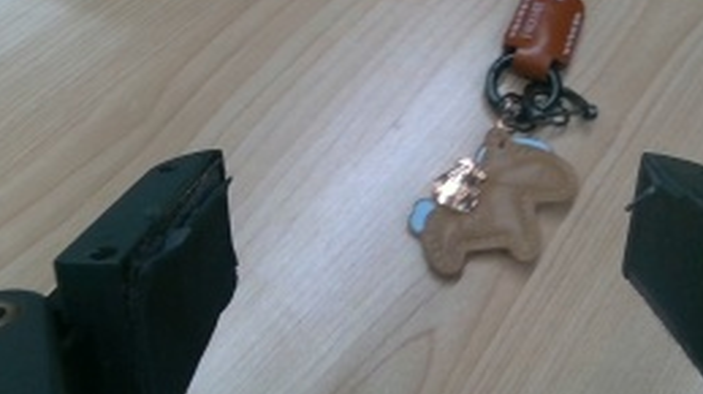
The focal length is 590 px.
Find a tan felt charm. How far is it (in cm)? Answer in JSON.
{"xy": [530, 177], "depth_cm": 19.6}
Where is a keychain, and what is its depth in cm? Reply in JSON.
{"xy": [479, 213], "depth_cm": 19.2}
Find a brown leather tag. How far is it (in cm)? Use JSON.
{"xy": [546, 23], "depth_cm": 21.9}
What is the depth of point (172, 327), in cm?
8.2
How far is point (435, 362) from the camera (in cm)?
17.6
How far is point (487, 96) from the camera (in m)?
0.213
